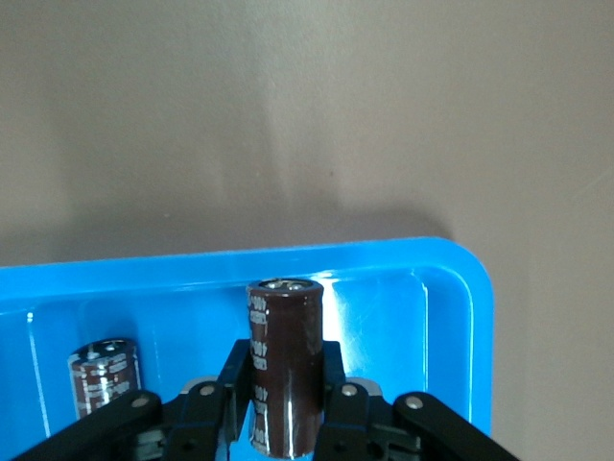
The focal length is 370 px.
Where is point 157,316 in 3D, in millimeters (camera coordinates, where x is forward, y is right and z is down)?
(199, -82, 44)

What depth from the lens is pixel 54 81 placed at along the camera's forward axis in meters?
0.180

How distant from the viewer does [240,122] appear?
192mm

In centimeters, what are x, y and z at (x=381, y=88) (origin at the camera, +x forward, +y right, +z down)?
(19.7, 3.8, -7.7)

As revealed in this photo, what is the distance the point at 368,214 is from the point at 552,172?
0.111m

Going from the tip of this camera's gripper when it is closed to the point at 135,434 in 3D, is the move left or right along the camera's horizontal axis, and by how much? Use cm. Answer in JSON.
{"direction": "left", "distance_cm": 3.8}

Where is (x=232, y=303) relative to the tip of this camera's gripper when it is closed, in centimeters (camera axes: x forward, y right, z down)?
(3.9, -3.2, -2.5)

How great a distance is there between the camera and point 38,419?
19.7 centimetres

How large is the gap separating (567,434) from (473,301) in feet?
0.462

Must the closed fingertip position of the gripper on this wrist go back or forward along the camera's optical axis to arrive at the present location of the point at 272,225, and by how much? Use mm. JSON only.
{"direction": "forward", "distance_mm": 37}

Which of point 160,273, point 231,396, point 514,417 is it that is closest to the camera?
point 231,396

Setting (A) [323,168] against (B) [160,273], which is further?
(A) [323,168]

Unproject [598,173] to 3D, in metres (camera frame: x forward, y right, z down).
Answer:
(0.217, 0.169, -0.036)

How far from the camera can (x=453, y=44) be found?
0.198m

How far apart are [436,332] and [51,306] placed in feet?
0.683

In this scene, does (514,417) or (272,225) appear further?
(514,417)

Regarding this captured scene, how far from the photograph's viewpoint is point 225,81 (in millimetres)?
188

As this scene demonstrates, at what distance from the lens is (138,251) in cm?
19.5

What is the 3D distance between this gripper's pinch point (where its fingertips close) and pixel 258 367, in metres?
0.035

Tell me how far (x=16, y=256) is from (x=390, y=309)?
201 millimetres

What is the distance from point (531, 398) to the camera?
0.766 ft

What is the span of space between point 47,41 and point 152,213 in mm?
94

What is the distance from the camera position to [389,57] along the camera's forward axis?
0.641ft

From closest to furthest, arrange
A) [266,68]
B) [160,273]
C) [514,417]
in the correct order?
[160,273]
[266,68]
[514,417]

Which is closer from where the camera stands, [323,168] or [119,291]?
[119,291]

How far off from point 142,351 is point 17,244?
0.084 m

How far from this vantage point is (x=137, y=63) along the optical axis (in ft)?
0.601
